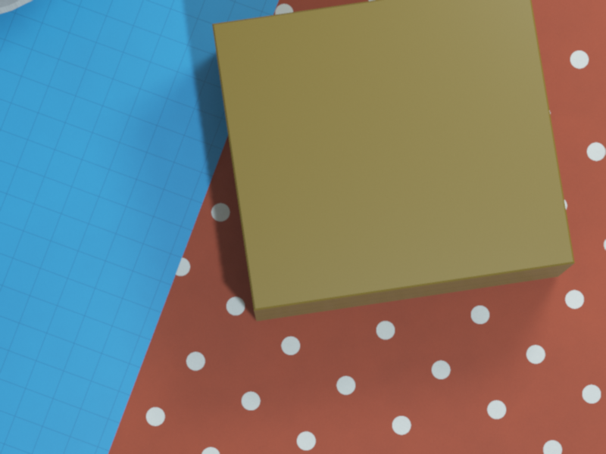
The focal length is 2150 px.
What distance is there between the surface at (105, 139) and the box at (391, 152)?
Answer: 16.1 cm.
How far off is the box at (391, 152) from whoever took this picture?
Answer: 104.5 cm.
Tell me how far into the scene the surface at (105, 139) sits, measured from the camera.
Answer: 111.4 cm.
Quick sanity check: the surface at (301, 116) more than 200 cm out from the camera?
Answer: No.
how far away is the surface at (460, 190) from the camera in this shot
Answer: 104.3 cm.
Looking at this photo, what's the depth of the surface at (364, 55)?
Answer: 105.1 cm.
Tell me the distance from the viewpoint to the surface at (522, 107).
Answer: 104.8 cm.
